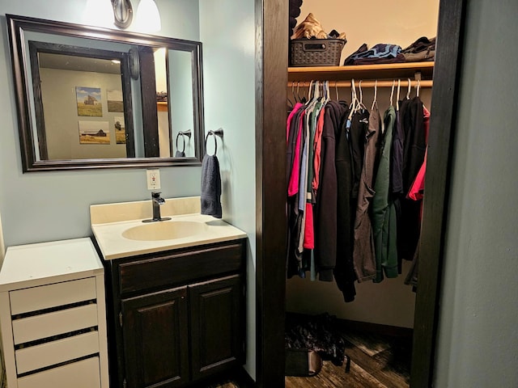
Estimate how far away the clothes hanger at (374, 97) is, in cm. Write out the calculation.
Endpoints: (374, 80), (374, 110)
Real size: about 16.9 cm
Apparent size = 110 - 80 = 30 px
Focal length: about 340 px
Distance from the camera = focal length * real size / apparent size = 340 * 16.9 / 30 = 191.5 cm
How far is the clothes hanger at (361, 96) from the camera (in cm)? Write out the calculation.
Endpoints: (358, 81), (363, 109)
Real size: about 16.9 cm
Apparent size = sqrt((363 - 358)^2 + (109 - 81)^2) = 28 px
Distance from the camera = focal length * real size / apparent size = 340 * 16.9 / 28 = 205.2 cm
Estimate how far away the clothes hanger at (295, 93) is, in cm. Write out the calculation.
Endpoints: (295, 82), (296, 102)
Real size: about 12.8 cm
Apparent size = sqrt((296 - 295)^2 + (102 - 82)^2) = 20 px
Distance from the camera = focal length * real size / apparent size = 340 * 12.8 / 20 = 217.6 cm
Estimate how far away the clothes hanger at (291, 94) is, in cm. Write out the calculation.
Endpoints: (291, 82), (292, 107)
Real size: about 15.6 cm
Apparent size = sqrt((292 - 291)^2 + (107 - 82)^2) = 25 px
Distance from the camera = focal length * real size / apparent size = 340 * 15.6 / 25 = 212.2 cm
